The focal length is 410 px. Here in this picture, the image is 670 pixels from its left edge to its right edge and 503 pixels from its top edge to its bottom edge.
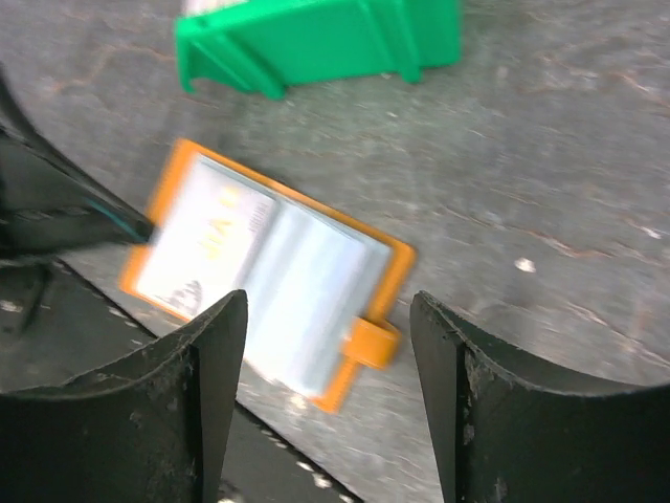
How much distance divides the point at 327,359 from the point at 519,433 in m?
0.168

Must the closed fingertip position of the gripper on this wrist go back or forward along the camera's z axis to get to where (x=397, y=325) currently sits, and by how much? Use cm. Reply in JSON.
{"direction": "forward", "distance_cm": 7.5}

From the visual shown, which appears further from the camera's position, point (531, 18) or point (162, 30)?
point (162, 30)

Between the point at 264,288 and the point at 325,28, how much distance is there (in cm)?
13.8

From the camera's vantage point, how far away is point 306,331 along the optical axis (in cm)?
22.6

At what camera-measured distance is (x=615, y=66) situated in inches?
7.95

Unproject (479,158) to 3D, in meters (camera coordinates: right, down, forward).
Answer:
(0.079, -0.051, 0.220)

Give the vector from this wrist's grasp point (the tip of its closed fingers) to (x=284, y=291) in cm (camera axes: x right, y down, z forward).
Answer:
(-2.5, 0.4, 8.1)

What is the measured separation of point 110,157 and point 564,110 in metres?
0.318

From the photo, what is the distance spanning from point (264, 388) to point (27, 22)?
0.416 m

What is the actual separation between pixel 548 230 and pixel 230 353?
164 mm

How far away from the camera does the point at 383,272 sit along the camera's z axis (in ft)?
0.747

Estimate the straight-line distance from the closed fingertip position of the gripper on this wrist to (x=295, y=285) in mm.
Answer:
81

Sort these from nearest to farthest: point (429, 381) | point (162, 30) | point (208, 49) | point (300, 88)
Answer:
point (429, 381) < point (208, 49) < point (300, 88) < point (162, 30)

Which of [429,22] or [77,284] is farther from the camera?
[77,284]

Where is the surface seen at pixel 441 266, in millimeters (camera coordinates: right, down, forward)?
(58, 7, 220)

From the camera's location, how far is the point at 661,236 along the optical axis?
186mm

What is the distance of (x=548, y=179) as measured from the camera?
0.206 metres

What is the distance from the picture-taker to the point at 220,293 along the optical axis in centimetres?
23.9

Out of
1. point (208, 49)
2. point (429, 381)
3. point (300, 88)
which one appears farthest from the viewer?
point (300, 88)

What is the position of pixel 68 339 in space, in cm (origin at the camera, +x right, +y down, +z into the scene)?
(-20.3, 6.6, 31.1)

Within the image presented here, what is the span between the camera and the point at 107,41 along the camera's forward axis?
0.344 meters

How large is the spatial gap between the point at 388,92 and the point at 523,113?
77mm

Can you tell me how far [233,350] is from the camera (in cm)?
13.1

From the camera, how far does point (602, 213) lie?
196 millimetres

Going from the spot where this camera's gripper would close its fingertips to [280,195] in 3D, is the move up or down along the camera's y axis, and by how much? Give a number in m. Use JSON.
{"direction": "up", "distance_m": 0.051}

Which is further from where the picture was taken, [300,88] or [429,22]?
[300,88]
